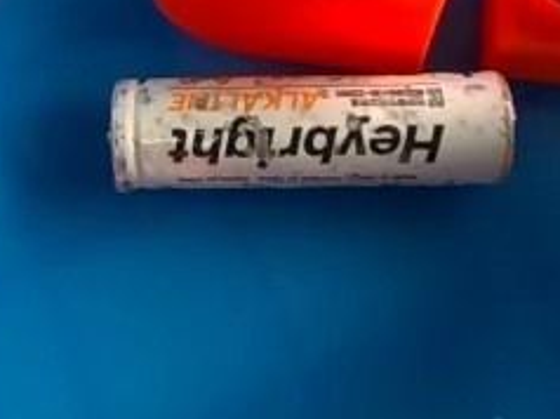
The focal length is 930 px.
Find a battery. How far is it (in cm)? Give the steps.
Pixel: (314, 130)
Opposite edges: (109, 134), (513, 128)
Apparent size = √((513 - 109)² + (134 - 128)²) = 404 px
Physical size ≈ 4.8 cm
Depth = focal length × physical size / apparent size = 930 × 4.8 / 404 = 11.0 cm
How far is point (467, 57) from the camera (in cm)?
12.3
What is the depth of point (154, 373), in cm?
11.1
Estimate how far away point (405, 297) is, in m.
0.113
